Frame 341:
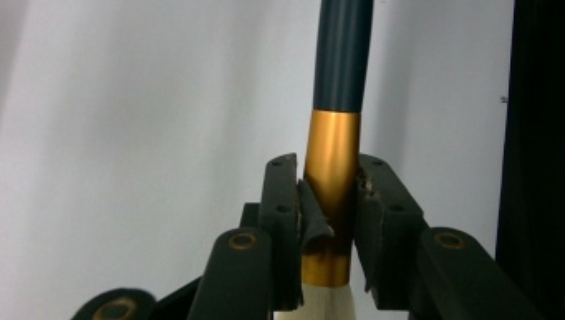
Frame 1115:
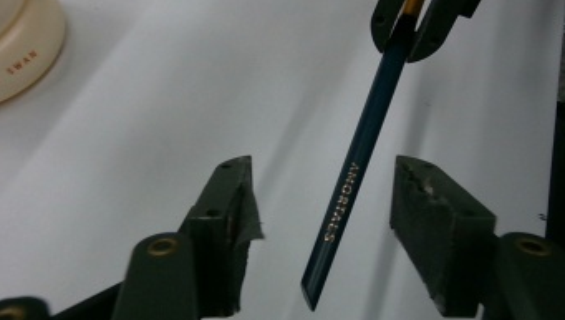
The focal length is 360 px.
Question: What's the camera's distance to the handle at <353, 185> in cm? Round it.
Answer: 10 cm

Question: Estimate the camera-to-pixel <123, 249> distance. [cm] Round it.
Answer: 17 cm

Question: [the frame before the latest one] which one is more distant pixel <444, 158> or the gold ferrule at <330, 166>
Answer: pixel <444, 158>

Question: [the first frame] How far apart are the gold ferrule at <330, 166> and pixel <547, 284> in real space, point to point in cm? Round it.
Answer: 17 cm

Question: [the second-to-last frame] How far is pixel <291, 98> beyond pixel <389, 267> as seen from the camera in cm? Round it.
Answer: 10 cm

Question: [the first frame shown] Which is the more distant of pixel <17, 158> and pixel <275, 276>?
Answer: pixel <17, 158>

